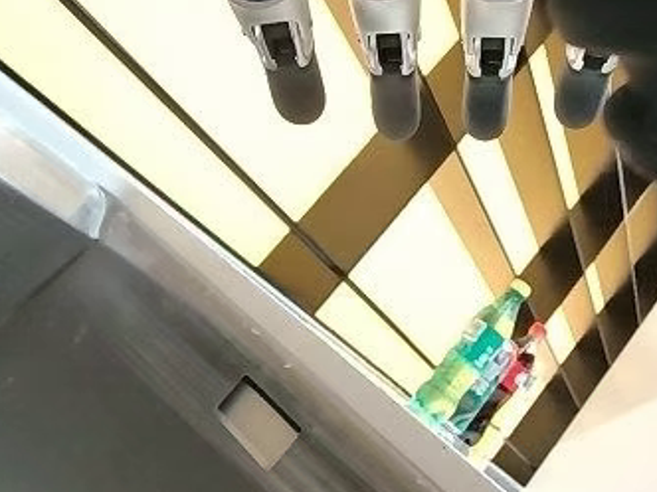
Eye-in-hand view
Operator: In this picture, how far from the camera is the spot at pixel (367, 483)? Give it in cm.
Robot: 26.3cm.
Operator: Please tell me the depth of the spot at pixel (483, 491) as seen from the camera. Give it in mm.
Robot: 229mm.
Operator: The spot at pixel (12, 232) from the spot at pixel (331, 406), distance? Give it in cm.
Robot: 22.4cm.
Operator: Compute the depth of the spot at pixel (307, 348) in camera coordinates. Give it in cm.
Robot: 29.7cm.
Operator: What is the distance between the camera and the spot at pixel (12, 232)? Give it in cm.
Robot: 39.0cm.
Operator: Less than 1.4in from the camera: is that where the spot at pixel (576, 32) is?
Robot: Nope.
